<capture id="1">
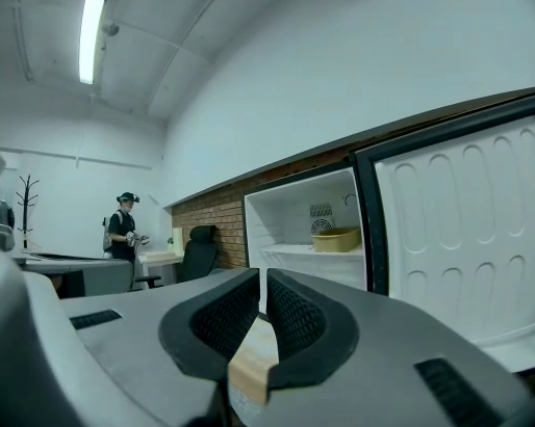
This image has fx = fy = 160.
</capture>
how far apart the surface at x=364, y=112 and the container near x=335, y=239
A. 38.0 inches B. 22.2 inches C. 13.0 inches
B
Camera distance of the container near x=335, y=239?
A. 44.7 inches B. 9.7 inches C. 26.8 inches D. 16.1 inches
D
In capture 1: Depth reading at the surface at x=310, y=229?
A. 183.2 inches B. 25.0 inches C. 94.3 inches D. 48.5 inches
B
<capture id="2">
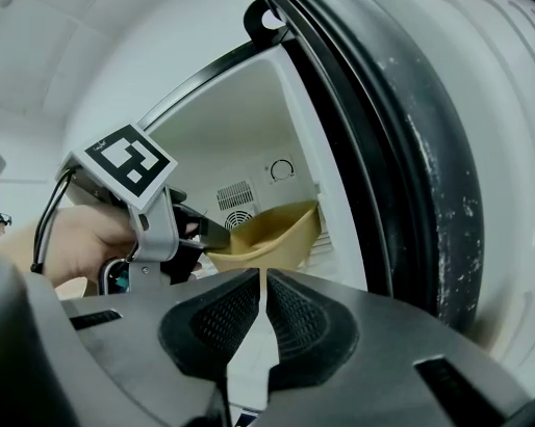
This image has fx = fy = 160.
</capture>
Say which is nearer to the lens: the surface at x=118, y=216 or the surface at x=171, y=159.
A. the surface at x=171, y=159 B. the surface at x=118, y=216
B
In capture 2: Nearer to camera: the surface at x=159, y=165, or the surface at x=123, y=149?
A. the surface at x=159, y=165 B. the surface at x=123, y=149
B
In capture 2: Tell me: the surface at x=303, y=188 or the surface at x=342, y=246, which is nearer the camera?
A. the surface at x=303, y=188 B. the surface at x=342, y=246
B
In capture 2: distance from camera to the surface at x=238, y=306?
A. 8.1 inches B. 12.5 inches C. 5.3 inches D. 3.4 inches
D
